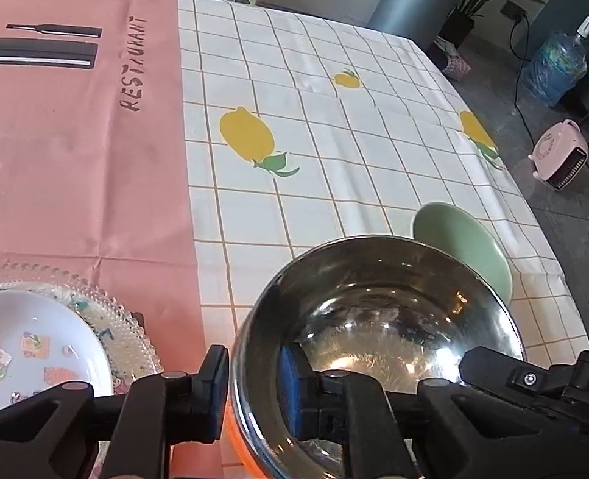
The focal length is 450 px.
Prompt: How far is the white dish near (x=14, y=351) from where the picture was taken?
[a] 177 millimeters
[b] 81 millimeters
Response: a

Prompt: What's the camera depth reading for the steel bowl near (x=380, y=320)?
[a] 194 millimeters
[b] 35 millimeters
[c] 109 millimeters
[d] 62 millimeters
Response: a

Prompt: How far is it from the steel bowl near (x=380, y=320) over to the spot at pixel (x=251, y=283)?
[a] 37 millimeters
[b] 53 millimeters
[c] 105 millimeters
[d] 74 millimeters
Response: c

